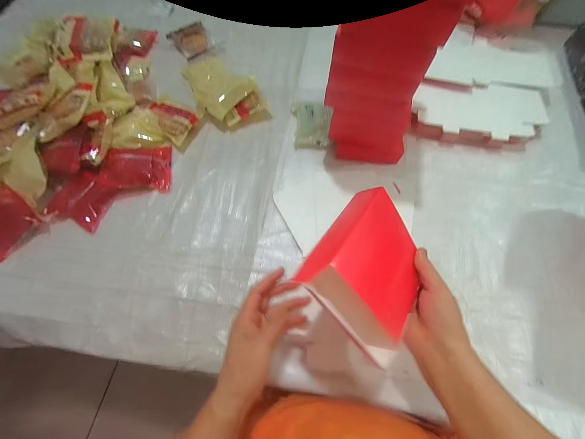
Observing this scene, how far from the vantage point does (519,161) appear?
0.54 metres

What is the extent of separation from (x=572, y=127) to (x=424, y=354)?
2.127ft

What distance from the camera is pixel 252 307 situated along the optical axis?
0.32 meters

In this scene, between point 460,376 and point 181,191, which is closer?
point 460,376

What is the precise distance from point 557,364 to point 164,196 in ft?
2.37

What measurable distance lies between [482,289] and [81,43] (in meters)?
0.88

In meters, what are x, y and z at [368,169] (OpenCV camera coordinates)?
(0.157, -0.103, 0.528)

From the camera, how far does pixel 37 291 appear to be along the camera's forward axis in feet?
1.43

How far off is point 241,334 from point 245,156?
36.1 cm

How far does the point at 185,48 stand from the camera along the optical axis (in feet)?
2.12

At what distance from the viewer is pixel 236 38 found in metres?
0.67

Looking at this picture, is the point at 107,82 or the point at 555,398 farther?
the point at 107,82

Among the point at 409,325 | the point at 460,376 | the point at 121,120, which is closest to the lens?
the point at 460,376

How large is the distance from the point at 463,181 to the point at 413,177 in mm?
98

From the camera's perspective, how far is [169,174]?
20.49 inches

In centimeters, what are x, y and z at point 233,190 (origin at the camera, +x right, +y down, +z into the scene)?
(-11.8, -5.9, 51.1)

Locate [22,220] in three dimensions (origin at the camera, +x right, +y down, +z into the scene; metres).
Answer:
(-0.511, 0.001, 0.483)

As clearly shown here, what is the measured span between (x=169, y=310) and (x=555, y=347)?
2.030 ft

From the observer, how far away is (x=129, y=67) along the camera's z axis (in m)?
0.60

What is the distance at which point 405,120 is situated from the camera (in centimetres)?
42.1

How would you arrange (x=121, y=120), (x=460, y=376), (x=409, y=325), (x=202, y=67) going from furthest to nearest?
(x=202, y=67)
(x=121, y=120)
(x=409, y=325)
(x=460, y=376)

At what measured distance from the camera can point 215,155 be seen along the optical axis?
0.54m
